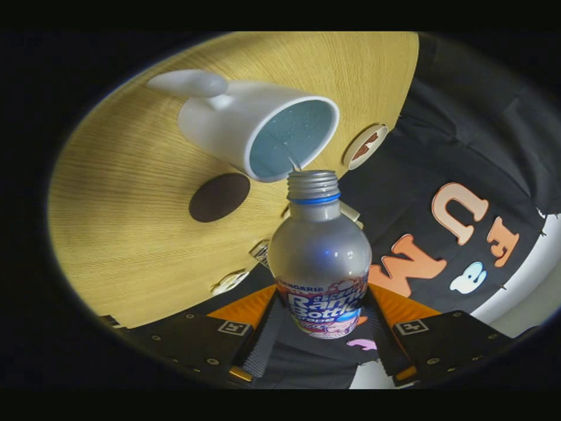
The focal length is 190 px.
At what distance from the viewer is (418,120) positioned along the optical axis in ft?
2.092

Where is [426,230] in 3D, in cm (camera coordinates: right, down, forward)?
(59.6, 9.6, 60.0)

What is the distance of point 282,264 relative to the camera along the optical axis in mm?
104

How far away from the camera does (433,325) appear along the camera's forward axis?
0.047m

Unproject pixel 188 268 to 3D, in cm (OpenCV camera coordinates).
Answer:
(-19.4, 12.9, 33.2)

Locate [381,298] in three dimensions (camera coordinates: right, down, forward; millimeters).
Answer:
(63, 67, 97)

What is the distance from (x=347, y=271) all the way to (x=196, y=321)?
9.0cm

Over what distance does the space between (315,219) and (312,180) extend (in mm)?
24

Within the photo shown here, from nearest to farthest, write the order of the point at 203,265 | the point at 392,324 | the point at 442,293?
the point at 392,324 < the point at 203,265 < the point at 442,293

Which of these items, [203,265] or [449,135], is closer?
[203,265]

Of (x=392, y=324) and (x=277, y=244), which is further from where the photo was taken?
(x=277, y=244)

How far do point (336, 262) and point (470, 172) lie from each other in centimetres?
99.1

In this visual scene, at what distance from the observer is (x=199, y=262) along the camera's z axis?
35.2 cm

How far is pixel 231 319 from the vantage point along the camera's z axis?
0.287ft

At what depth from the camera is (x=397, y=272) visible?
62.5cm

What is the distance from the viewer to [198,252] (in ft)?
1.086

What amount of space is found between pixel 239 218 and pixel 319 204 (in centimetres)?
29.0

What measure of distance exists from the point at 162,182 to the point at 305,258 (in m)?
0.190

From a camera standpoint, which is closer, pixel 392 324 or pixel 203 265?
pixel 392 324

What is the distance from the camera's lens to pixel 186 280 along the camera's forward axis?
35.3 cm

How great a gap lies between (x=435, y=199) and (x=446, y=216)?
0.337 feet

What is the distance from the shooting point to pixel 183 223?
0.836 ft

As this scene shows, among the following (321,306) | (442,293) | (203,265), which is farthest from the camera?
(442,293)
